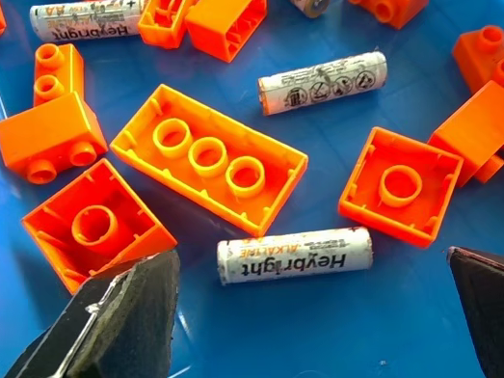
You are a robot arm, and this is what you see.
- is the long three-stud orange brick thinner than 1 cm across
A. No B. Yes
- A
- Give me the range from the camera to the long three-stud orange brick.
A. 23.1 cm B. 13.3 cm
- B
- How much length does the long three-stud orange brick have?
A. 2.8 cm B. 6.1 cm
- B
